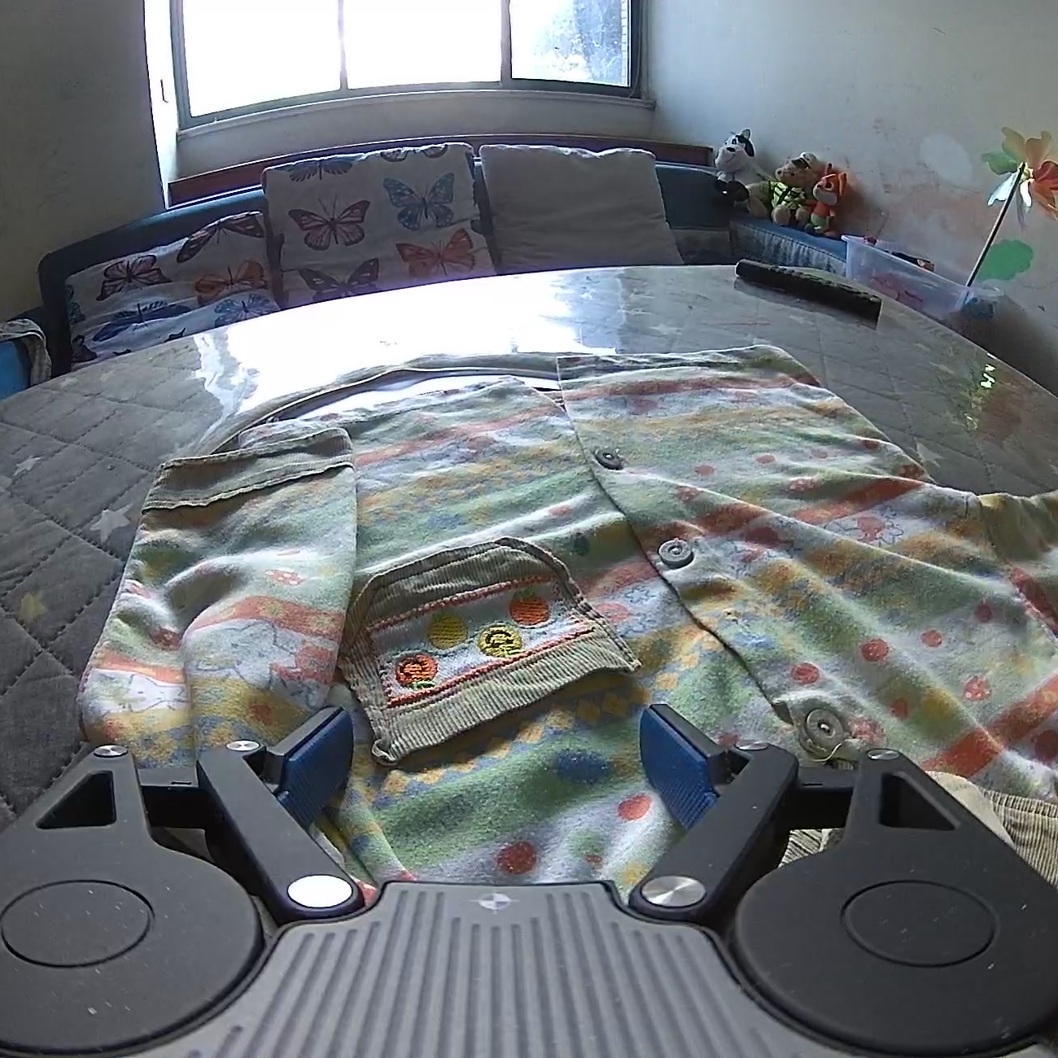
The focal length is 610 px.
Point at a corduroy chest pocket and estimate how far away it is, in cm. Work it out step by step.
Pixel: (459, 637)
Edge pixels: (349, 682), (581, 593)
Size in pixels = √((581 − 349)² + (682 − 593)²) = 248 px
Real size ≈ 8.3 cm
Distance = focal length × real size ÷ size in pixels = 610 × 8.3 ÷ 248 = 20.4 cm
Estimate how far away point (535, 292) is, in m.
0.48
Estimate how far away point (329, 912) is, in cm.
5.8
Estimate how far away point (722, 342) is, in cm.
39.9
